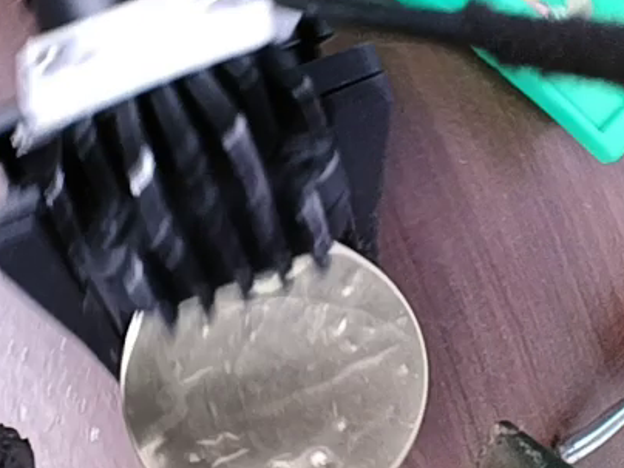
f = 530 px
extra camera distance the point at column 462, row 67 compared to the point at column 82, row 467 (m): 0.047
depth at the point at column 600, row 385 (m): 0.232
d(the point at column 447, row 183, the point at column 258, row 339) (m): 0.120
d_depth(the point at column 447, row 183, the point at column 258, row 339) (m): 0.085
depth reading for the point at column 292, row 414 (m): 0.132
